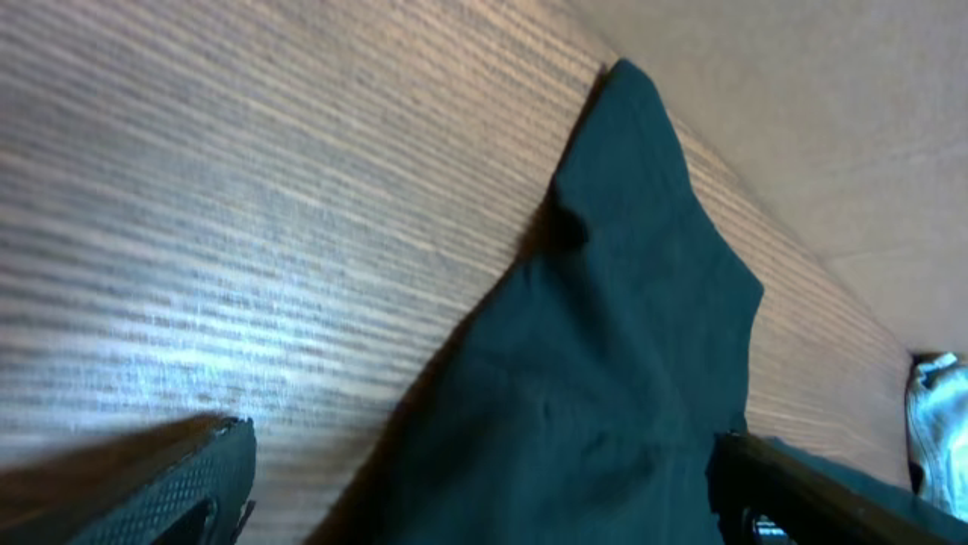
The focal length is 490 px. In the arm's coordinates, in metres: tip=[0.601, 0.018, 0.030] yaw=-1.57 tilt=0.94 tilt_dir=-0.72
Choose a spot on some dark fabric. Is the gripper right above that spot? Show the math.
Dark fabric: pixel (590, 388)
Going straight down, the gripper lands at: (380, 429)
Error right in the picture ≈ 0.076 m
Error up in the picture ≈ 0.009 m
Picture right, in the arm's axes = (cos(yaw), sin(yaw)) = (cos(-1.57), sin(-1.57)) = (0.001, -1.000)
Picture up, in the arm's axes = (-sin(yaw), cos(yaw)) = (1.000, 0.001)
Move = error right · picture right + error up · picture up = 0.076 · (0.001, -1.000) + 0.009 · (1.000, 0.001) = (0.009, -0.076) m
Target = tip + move = (0.601, 0.018) + (0.009, -0.076) = (0.610, -0.058) m
Length of the move = √(0.009² + (-0.076)²) = 0.077 m
Lined up (within 0.02 m)? 0.077 ≥ 0.02, so no
